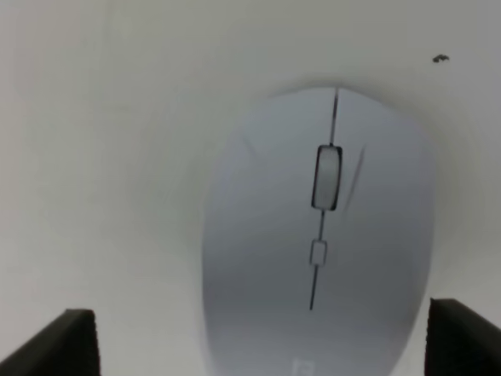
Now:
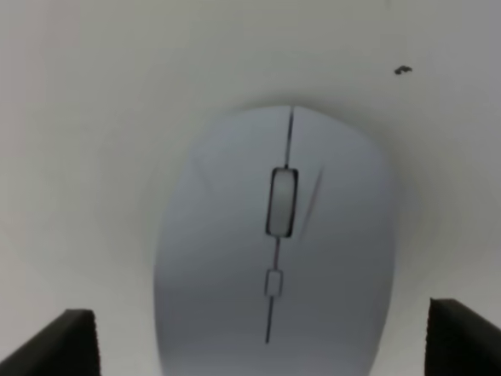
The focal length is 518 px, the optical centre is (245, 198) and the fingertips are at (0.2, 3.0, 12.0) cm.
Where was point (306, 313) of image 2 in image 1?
[346, 281]
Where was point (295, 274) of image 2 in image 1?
[339, 245]
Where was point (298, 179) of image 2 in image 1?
[342, 156]
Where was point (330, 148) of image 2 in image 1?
[372, 129]
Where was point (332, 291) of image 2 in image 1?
[372, 262]
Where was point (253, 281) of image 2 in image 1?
[298, 250]
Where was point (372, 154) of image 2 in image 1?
[411, 137]
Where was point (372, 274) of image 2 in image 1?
[409, 249]
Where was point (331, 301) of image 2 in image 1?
[370, 271]
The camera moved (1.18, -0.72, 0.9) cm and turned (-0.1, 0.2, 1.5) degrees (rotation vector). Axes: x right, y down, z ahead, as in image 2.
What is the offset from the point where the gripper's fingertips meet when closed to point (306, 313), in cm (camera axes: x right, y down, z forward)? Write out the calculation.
Match in image 1: (346, 281)
Lens distortion: small
Corrected for the turn = (346, 281) rotated by (0.1, -0.2, -1.5) degrees = (346, 277)
Parallax in x = 346 - 306 = 40 px
Pixels from centre = 346 - 245 = 101 px
Depth = (focal length * move right - pixels from centre * move ahead) / parallax = (518 * 1.18 - 101 * 0.9) / 40 = (611.24 - 90.9) / 40 = 520.34 / 40 = 13.0 cm
Right of the camera = (x - centre x) * depth / focal length = (306 - 245) * 13.0 / 518 = 1.5 cm
Down from the camera = (y - centre y) * depth / focal length = (313 - 198) * 13.0 / 518 = 2.9 cm
Offset = (right, down, depth) - fingertips = (1.5, 2.9, 13.0) - (0.2, 3.0, 12.0) = (1.3, -0.1, 1.0) cm
Would the fingertips close on that exact spot? maybe
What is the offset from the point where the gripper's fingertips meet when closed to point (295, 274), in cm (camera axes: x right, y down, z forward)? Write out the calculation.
Match in image 1: (339, 245)
Lens distortion: small
Corrected for the turn = (339, 245) rotated by (0.1, -0.2, -1.5) degrees = (338, 242)
Parallax in x = 338 - 295 = 43 px
Pixels from centre = 338 - 245 = 93 px
Depth = (focal length * move right - pixels from centre * move ahead) / parallax = (518 * 1.18 - 93 * 0.9) / 43 = (611.24 - 83.7) / 43 = 527.54 / 43 = 12.3 cm
Right of the camera = (x - centre x) * depth / focal length = (295 - 245) * 12.3 / 518 = 1.2 cm
Down from the camera = (y - centre y) * depth / focal length = (274 - 198) * 12.3 / 518 = 1.8 cm
Offset = (right, down, depth) - fingertips = (1.2, 1.8, 12.3) - (0.2, 3.0, 12.0) = (1.0, -1.2, 0.3) cm
Would the fingertips close on that exact spot? maybe
